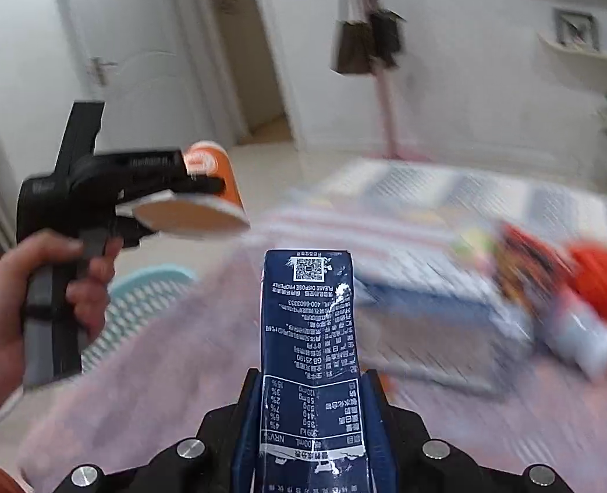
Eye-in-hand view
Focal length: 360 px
Prompt: By what amount is the pink-purple patterned cloth at x=578, y=471 deeper than the dark blue milk carton at x=310, y=383? A rough figure will do.
Response: With the dark blue milk carton at x=310, y=383 set to zero depth, the pink-purple patterned cloth at x=578, y=471 sits at 3 centimetres.

Prompt: how far the large blue-white carton at x=444, y=325 from the spot at x=539, y=169
A rough figure will do.
Response: The large blue-white carton at x=444, y=325 and the spot at x=539, y=169 are 161 centimetres apart.

Prompt: When you look at this picture and think about how far things are from the camera, which would you say is nearer, the white bottle at x=584, y=337 or the spot at x=398, y=0?
Response: Of the white bottle at x=584, y=337 and the spot at x=398, y=0, the camera is closer to the white bottle at x=584, y=337.

Prompt: i need the depth for the large blue-white carton at x=444, y=325
A rough figure will do.
Response: The range from the camera to the large blue-white carton at x=444, y=325 is 21 centimetres.

Prompt: How far into the scene is the spot at x=502, y=302, counting from the camera? A rough figure will do.
Response: The estimated depth of the spot at x=502, y=302 from the camera is 21 centimetres.

Prompt: Camera distance of the spot at x=366, y=173? A rough figure will do.
Response: The distance from the camera to the spot at x=366, y=173 comes out to 60 centimetres.

Prompt: If I'm looking through this camera, how far away is the spot at x=428, y=308? A rough figure will do.
Response: The spot at x=428, y=308 is at a depth of 22 centimetres.

Prompt: Okay, the spot at x=539, y=169 versus the spot at x=290, y=264: which one's closer to the camera?
Response: Of the spot at x=539, y=169 and the spot at x=290, y=264, the one in front from the camera's view is the spot at x=290, y=264.

